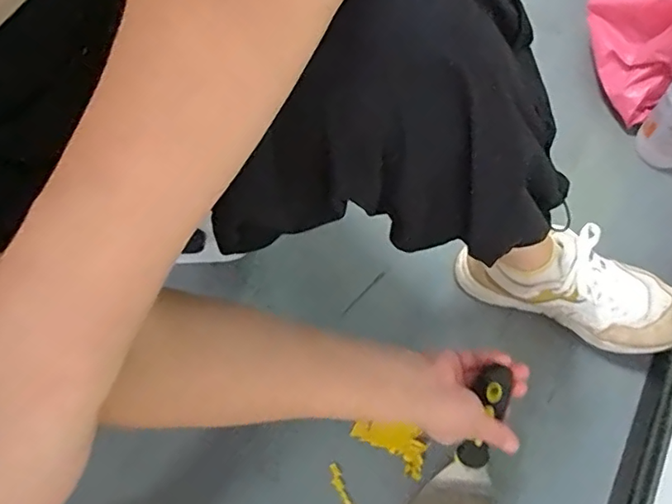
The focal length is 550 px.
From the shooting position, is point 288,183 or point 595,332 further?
point 595,332

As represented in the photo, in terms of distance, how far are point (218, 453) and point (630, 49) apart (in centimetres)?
71.1

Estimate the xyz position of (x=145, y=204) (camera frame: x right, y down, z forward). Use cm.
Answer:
(-6.6, -1.7, 20.3)

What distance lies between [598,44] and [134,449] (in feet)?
2.50

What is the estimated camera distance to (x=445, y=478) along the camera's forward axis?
1.864 feet

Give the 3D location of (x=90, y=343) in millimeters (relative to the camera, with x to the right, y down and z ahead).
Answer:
(-82, 31, 197)

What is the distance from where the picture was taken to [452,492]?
56.1 centimetres

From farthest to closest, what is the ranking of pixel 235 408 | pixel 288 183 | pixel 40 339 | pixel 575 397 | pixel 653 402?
pixel 575 397 > pixel 653 402 > pixel 235 408 > pixel 288 183 > pixel 40 339

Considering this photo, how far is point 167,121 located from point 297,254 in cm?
47.5

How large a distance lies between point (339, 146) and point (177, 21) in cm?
9.1

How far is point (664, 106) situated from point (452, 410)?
0.48 metres

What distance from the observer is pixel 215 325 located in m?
0.33

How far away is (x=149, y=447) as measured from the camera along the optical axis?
1.937 feet

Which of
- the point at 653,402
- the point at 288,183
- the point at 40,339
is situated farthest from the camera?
the point at 653,402

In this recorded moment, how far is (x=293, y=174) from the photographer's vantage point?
0.970 feet

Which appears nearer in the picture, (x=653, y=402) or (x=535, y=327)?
(x=653, y=402)

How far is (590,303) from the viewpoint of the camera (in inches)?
21.19

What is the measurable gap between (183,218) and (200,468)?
1.487 ft

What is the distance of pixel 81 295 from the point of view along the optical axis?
197 millimetres

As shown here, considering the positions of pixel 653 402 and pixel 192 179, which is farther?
pixel 653 402

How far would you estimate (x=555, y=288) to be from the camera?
0.54 metres

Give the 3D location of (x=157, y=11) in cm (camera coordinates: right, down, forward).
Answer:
(-5.8, -8.0, 18.8)

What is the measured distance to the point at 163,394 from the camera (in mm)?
318
